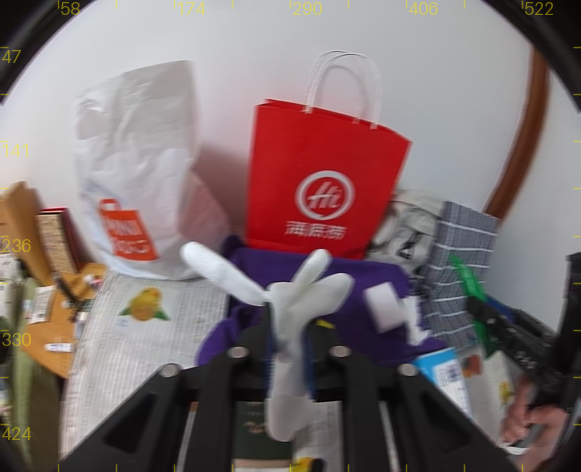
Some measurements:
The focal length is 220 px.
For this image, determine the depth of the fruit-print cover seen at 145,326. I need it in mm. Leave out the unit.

278

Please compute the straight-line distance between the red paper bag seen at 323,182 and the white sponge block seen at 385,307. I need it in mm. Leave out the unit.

226

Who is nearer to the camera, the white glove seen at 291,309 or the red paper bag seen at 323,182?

white glove

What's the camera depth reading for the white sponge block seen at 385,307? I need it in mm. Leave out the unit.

342

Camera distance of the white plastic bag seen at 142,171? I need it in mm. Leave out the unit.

190

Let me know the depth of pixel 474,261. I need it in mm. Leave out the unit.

395

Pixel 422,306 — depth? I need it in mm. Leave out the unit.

376

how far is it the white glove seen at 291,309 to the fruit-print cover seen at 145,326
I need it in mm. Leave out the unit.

290

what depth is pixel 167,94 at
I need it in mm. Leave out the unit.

150

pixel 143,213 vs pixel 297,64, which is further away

pixel 297,64

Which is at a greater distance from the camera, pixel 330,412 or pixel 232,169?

pixel 232,169

